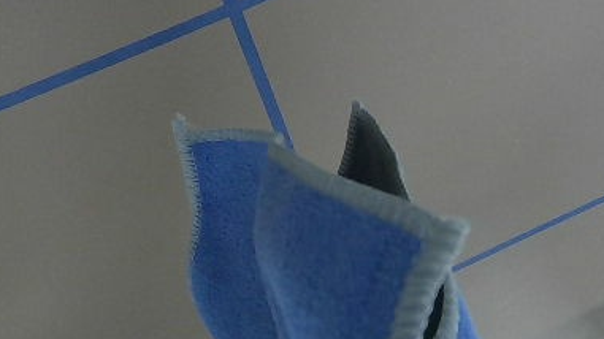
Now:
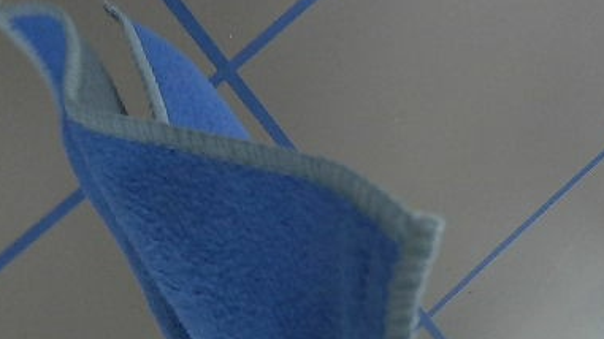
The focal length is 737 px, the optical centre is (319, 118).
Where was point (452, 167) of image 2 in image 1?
[425, 177]
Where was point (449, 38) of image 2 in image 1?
[461, 48]
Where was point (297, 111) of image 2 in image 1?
[289, 72]
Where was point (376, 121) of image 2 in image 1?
[364, 107]
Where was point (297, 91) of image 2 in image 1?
[295, 51]
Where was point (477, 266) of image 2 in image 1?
hidden
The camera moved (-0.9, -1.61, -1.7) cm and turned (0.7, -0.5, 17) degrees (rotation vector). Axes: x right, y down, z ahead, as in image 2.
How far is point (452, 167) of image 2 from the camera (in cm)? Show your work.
Same point in image 1: (425, 177)
Lens distortion: small
Without the rotation = (425, 177) rotated by (-0.7, 0.5, -17) degrees = (446, 151)
Shift in y = 151 - 167 = -16 px
Pixels from centre = 151 - 118 = 33 px
Depth = (focal length * move down - pixels from centre * move ahead) / shift = (737 * (-1.61) - 33 * (-1.7)) / (-16) = (-1186.57 - (-56.1)) / (-16) = -1130.47 / (-16) = 70.7 cm
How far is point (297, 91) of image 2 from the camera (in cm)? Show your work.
Same point in image 1: (295, 51)
Lens distortion: small
Without the rotation = (295, 51) rotated by (-0.7, 0.5, -17) degrees = (284, 69)
Shift in y = 69 - 91 = -22 px
Pixels from centre = 69 - 118 = -49 px
Depth = (focal length * move down - pixels from centre * move ahead) / shift = (737 * (-1.61) - (-49) * (-1.7)) / (-22) = (-1186.57 - 83.3) / (-22) = -1269.87 / (-22) = 57.7 cm
